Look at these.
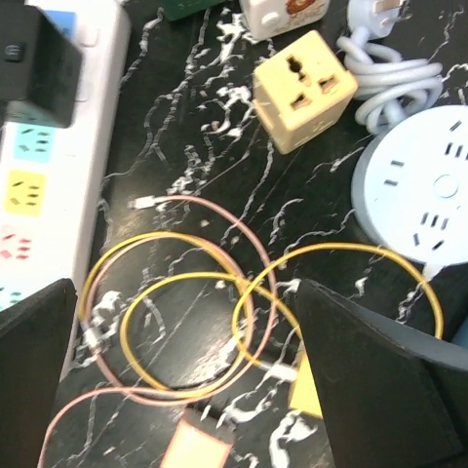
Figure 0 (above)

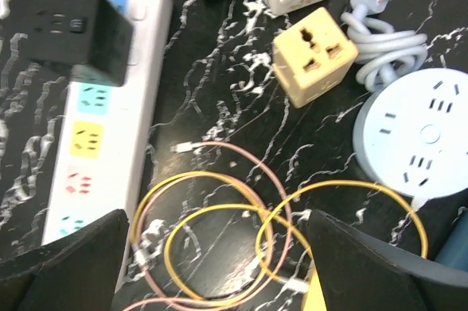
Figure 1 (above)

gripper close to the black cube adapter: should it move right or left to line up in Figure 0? left
